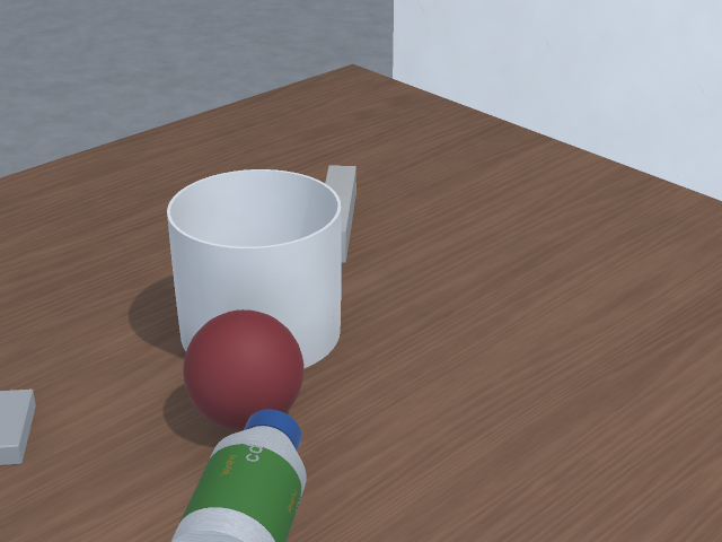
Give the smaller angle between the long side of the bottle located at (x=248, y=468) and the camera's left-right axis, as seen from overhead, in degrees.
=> 79
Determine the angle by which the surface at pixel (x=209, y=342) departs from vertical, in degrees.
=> 53
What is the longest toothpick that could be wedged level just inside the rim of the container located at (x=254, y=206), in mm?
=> 100
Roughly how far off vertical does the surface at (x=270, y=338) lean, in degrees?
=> 55
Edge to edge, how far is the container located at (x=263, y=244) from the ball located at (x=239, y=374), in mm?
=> 5
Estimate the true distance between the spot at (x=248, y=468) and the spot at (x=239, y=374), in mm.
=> 74
